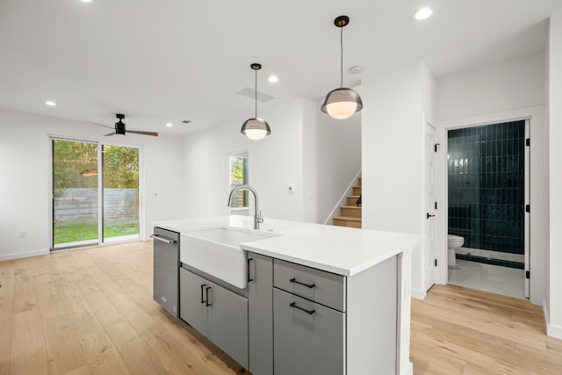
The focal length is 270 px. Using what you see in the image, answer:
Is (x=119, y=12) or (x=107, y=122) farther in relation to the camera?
(x=107, y=122)

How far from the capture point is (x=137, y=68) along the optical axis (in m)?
3.23

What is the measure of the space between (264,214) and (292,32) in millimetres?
3173

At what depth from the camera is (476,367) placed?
189 centimetres

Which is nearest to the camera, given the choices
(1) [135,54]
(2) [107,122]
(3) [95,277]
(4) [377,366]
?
(4) [377,366]

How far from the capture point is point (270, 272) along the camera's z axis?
152 centimetres

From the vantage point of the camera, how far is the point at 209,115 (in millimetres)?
5344

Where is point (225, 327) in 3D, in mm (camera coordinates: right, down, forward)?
(-379, 950, 1849)

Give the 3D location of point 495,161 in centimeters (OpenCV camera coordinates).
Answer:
(389, -48, 492)

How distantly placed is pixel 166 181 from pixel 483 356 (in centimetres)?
680

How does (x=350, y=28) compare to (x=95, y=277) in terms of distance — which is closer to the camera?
(x=350, y=28)

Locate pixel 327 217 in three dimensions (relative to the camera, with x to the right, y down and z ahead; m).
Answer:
(0.83, 0.52, 4.77)

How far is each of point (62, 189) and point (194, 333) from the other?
4963mm

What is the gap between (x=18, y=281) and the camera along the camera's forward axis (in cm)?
371

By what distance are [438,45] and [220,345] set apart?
332 centimetres

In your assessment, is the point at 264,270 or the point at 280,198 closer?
the point at 264,270

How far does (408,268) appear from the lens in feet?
5.63

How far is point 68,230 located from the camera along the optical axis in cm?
559

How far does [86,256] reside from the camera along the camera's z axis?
5.09 meters

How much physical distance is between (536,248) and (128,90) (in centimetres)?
544

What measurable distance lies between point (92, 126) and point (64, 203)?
5.48 feet

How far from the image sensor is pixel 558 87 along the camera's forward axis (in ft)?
7.43

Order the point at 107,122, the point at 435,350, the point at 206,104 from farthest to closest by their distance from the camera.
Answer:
the point at 107,122
the point at 206,104
the point at 435,350
